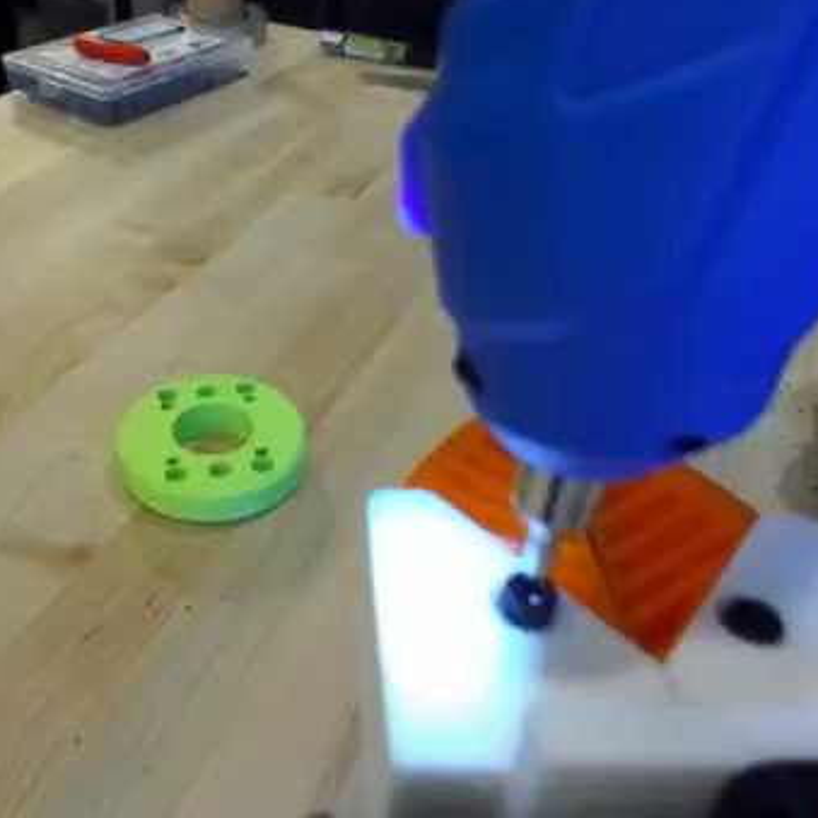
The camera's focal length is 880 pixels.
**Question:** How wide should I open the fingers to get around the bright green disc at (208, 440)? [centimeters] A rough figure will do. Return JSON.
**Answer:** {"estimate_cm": 9}

